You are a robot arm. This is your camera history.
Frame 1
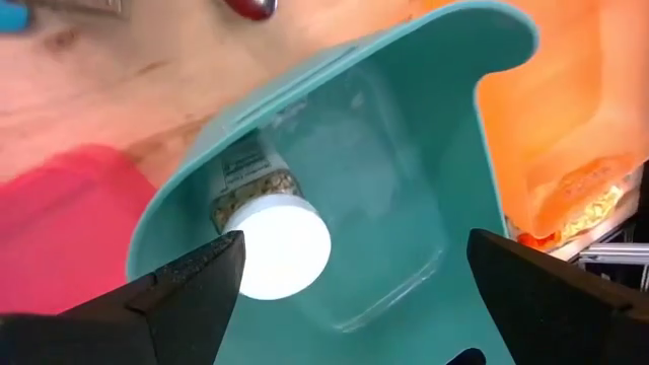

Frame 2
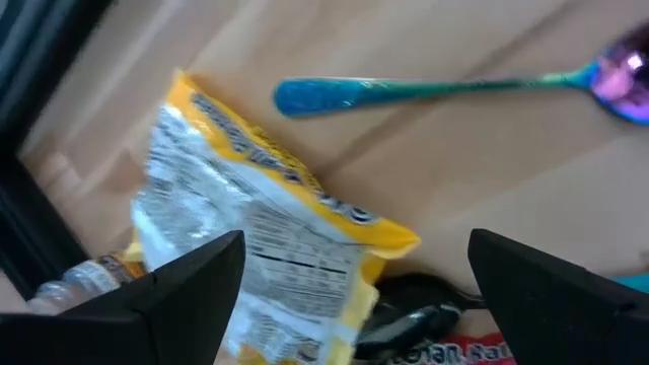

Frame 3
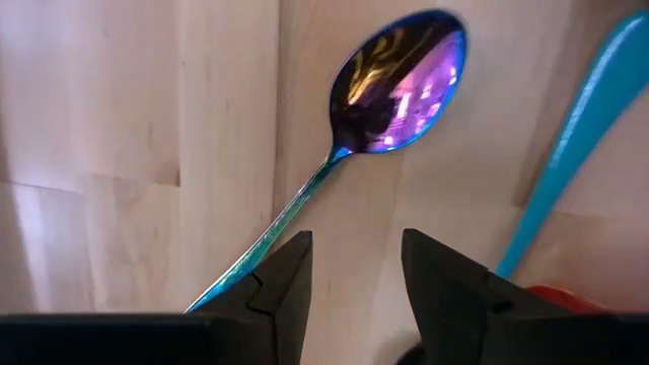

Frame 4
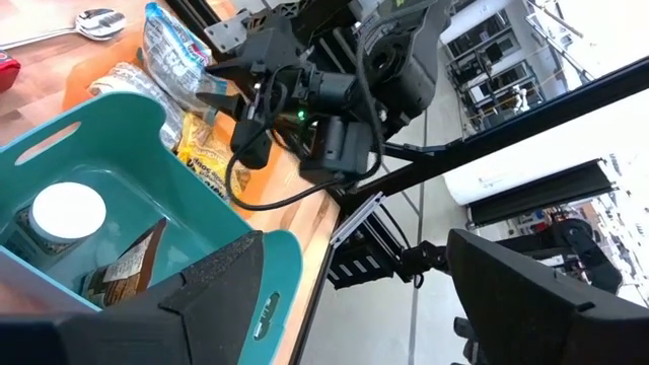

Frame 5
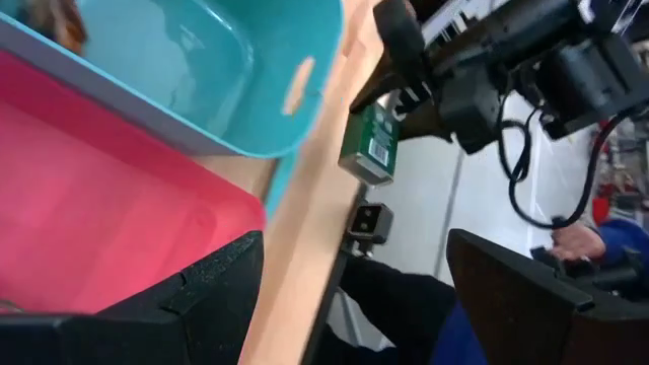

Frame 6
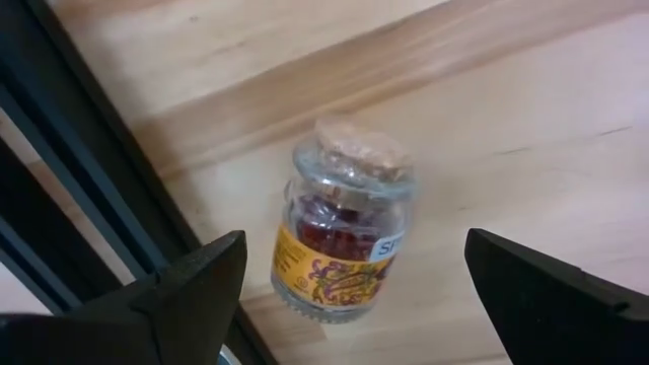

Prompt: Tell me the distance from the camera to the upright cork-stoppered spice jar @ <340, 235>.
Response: Close to 10cm.

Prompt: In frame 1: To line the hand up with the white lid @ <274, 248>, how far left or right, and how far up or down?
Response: Correction is 3cm left and 1cm down.

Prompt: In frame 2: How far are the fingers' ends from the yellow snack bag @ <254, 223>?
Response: Around 4cm, I'd say.

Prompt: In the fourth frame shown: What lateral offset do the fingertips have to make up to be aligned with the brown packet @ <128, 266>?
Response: I'd say 18cm left.

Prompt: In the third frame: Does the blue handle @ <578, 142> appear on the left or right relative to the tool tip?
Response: Right for the blue handle @ <578, 142>.

